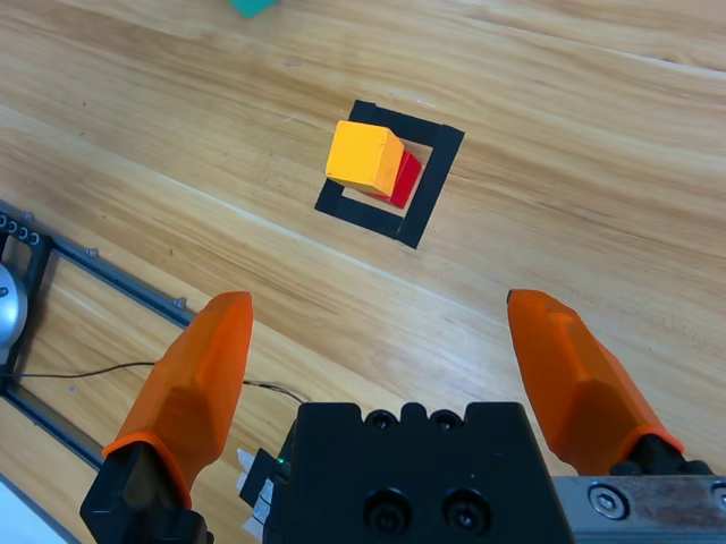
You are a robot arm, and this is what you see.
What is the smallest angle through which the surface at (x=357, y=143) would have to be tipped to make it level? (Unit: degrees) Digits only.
4
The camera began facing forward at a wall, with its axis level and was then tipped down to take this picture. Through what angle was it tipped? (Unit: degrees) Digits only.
70
